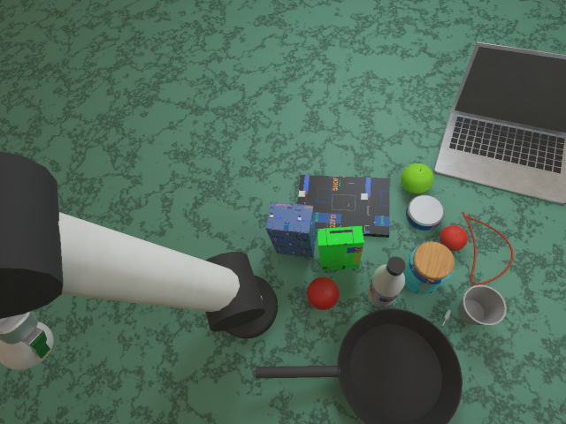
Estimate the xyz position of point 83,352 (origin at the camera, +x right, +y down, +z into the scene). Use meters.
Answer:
(-0.481, 0.340, 0.848)

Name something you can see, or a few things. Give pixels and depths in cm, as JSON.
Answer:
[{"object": "laptop", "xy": [509, 124], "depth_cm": 94.7}, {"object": "jar", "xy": [428, 268], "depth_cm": 69.1}, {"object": "box", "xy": [340, 247], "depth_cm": 71.3}, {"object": "book", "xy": [348, 202], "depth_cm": 90.7}]

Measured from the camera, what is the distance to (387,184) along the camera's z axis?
91.5 cm

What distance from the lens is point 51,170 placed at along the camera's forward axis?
3.652 ft

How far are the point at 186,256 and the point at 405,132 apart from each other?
29.00 inches

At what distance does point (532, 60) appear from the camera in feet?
2.76

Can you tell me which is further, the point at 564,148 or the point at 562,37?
the point at 562,37

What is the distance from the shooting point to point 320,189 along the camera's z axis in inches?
36.80

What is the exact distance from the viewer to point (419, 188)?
862mm

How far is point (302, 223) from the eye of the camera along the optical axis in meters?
0.74

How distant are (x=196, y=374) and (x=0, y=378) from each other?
1.612ft

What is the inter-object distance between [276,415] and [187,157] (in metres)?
0.73

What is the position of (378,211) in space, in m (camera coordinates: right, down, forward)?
(0.239, -0.001, 0.885)

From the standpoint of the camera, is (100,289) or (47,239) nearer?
(47,239)

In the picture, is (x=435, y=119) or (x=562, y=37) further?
(x=562, y=37)

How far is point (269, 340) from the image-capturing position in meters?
0.80

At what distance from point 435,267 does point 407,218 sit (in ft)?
0.68

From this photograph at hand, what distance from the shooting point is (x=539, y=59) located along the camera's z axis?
83.5 cm
